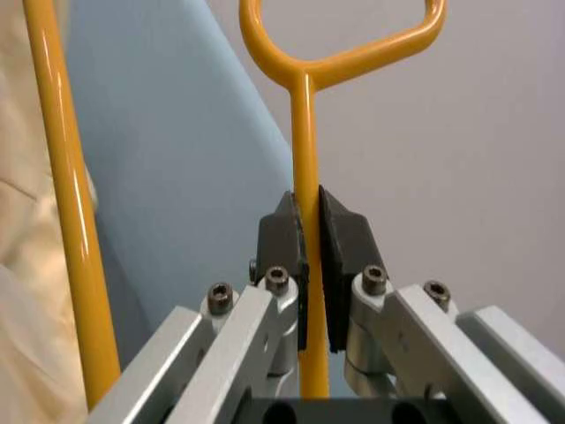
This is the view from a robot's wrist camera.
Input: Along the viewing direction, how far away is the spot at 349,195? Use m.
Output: about 0.609 m
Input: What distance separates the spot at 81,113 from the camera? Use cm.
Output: about 59.9 cm
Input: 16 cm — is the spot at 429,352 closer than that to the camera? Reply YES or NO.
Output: YES
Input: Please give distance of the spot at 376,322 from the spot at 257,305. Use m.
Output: about 0.036 m
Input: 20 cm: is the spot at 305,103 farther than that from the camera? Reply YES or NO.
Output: NO
